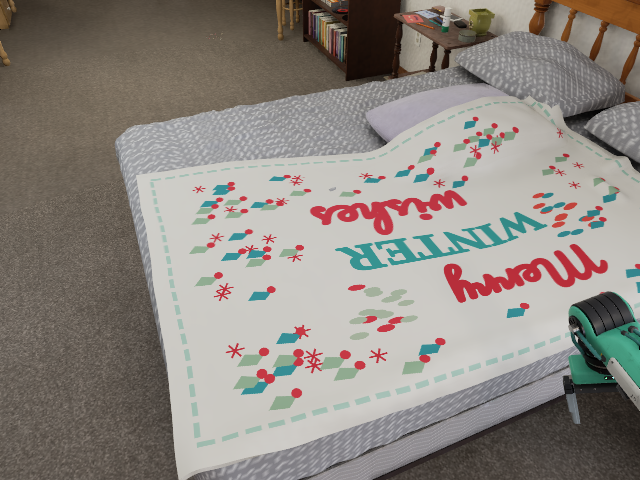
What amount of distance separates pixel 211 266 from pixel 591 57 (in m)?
1.979

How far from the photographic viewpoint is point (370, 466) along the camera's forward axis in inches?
51.68

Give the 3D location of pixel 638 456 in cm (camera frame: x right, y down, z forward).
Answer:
(105.7, 71.8, 164.2)

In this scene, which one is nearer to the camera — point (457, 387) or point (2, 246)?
point (457, 387)

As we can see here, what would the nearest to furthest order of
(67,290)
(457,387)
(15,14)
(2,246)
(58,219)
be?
(457,387)
(67,290)
(2,246)
(58,219)
(15,14)

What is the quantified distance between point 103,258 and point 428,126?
1.608 meters

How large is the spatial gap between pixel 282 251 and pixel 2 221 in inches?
75.09

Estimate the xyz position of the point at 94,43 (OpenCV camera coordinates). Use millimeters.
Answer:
(-2023, -1762, 4438)

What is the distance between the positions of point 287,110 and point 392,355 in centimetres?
125.8

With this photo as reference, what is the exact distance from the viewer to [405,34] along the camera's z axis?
3.710 m

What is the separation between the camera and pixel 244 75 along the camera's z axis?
392.4cm

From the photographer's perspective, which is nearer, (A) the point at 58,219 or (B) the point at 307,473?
(B) the point at 307,473

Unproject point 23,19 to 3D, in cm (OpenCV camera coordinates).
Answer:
(-295.0, -219.4, 492.3)

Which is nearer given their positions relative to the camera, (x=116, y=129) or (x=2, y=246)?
(x=2, y=246)

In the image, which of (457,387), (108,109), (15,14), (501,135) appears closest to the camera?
(457,387)

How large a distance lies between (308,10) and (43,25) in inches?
103.34

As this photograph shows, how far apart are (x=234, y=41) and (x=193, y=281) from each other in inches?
145.94

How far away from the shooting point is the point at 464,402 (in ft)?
4.129

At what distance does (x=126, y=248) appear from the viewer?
240.1cm

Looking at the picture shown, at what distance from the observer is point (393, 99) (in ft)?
7.108

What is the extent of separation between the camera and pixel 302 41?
4485 millimetres

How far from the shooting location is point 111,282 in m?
2.231

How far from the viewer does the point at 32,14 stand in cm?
503.9
